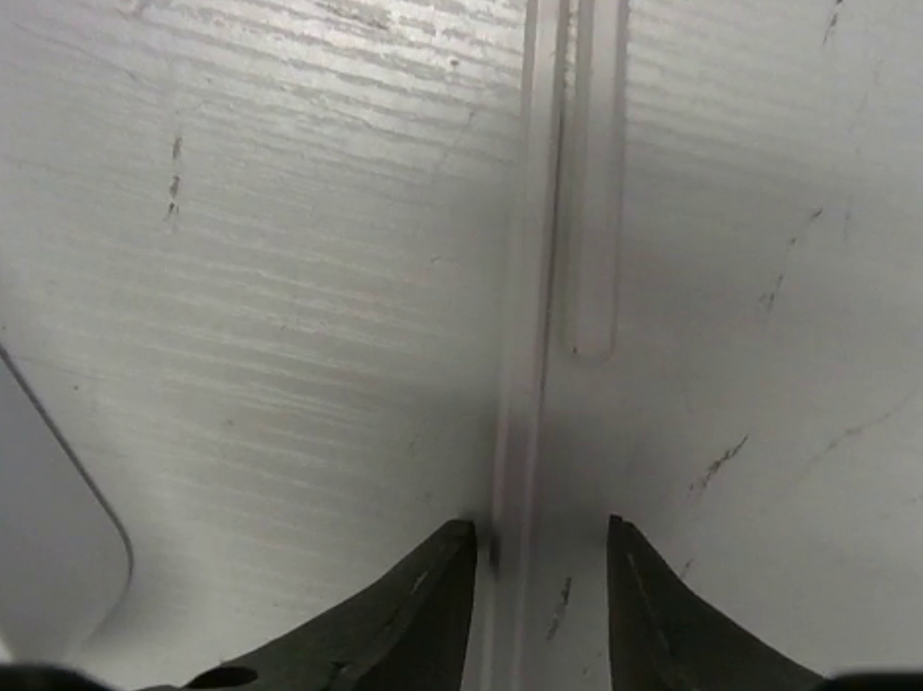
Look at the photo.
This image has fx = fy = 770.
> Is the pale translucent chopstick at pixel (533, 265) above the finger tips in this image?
yes
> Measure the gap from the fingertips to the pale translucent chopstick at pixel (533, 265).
5 centimeters
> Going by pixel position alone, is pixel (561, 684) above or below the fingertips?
below
